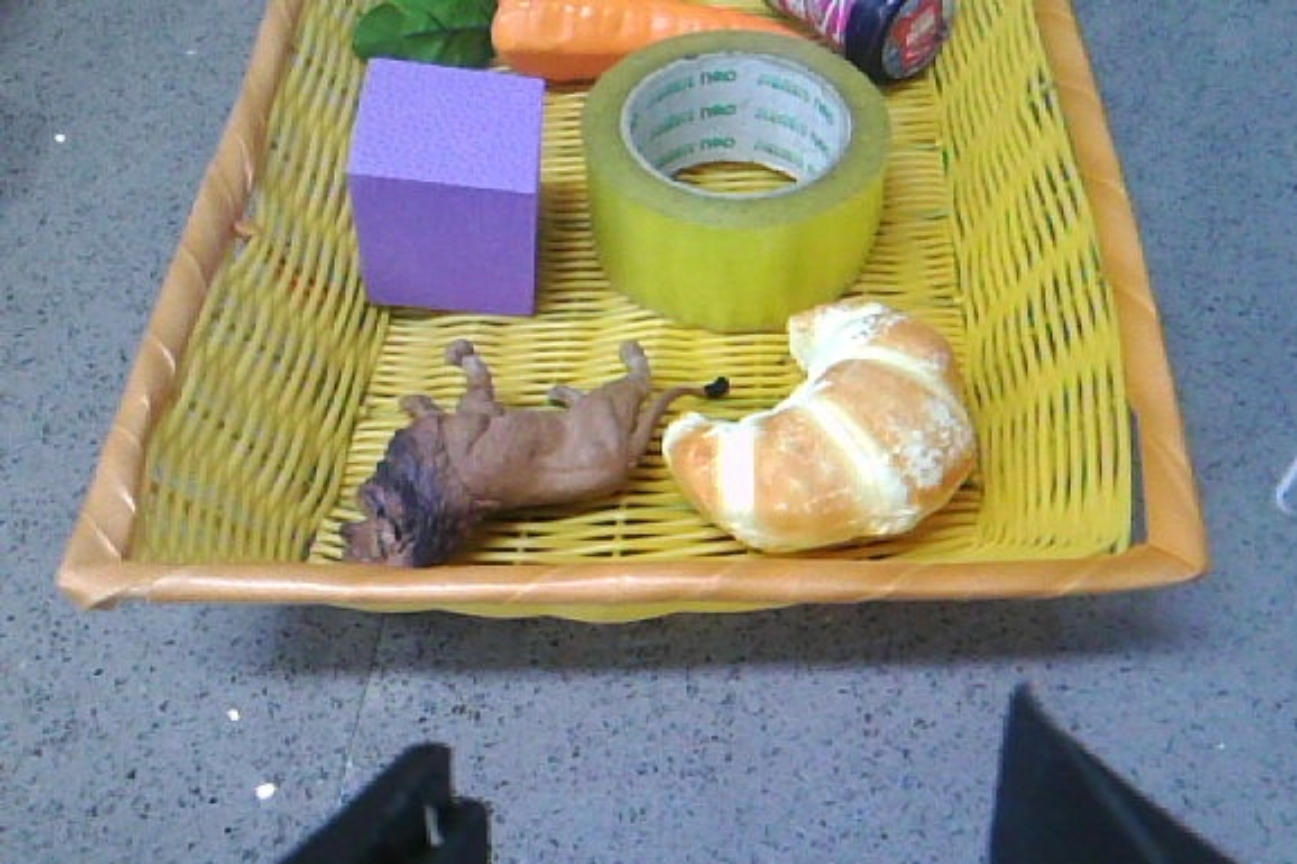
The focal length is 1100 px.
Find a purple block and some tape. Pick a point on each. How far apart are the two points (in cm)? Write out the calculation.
Purple block: at (445, 146), depth: about 36.3 cm
Tape: at (714, 259), depth: about 37.4 cm
Offset in the image plane: about 9.4 cm
Depth offset = 37.4 - 36.3 = 1.1 cm
Straight-line distance = sqrt(offset in the image plane^2 + depth offset^2) = sqrt(9.4^2 + 1.1^2) = 9.5 cm
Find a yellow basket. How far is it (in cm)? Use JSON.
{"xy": [256, 416], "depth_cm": 33.7}
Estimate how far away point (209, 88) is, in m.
0.498
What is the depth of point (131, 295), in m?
0.423
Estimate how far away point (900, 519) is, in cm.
32.1
